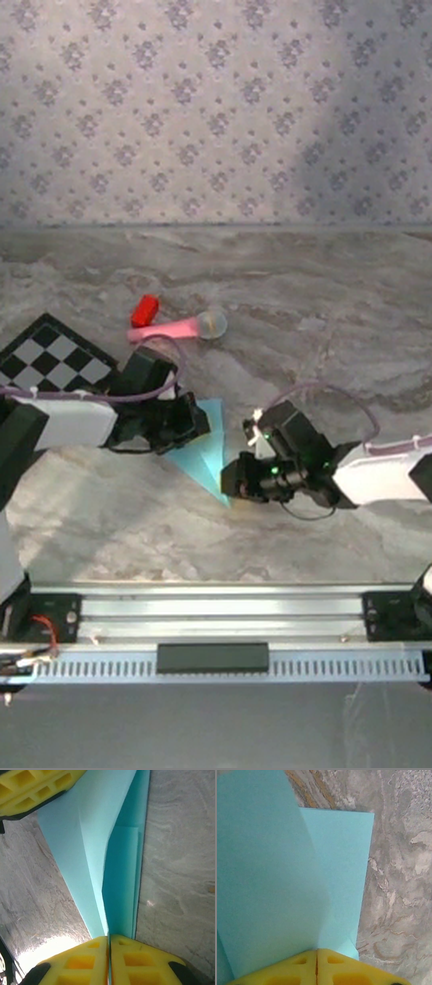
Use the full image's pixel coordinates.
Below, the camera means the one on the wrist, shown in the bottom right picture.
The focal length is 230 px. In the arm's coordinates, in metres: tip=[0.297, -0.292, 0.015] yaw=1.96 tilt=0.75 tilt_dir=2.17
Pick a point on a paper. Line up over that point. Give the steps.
Paper: at (251, 870)
Where the gripper would land: (313, 960)
Gap right in the image ≈ -0.026 m
Gap up in the image ≈ 0.044 m
Image right, in the arm's axes = (cos(yaw), sin(yaw)) = (cos(1.96), sin(1.96)) = (-0.379, 0.925)
Image up, in the arm's axes = (-sin(yaw), cos(yaw)) = (-0.925, -0.379)
Move = gap right × image right + gap up × image up = -0.026 × (-0.379, 0.925) + 0.044 × (-0.925, -0.379) = (-0.031, -0.041) m
New position = tip + move = (0.297, -0.292) + (-0.031, -0.041) = (0.266, -0.333) m
Distance to move = √((-0.031)² + (-0.041)²) = 0.051 m
Lined up to begin with (within 0.02 m)? 0.051 ≥ 0.02, so no
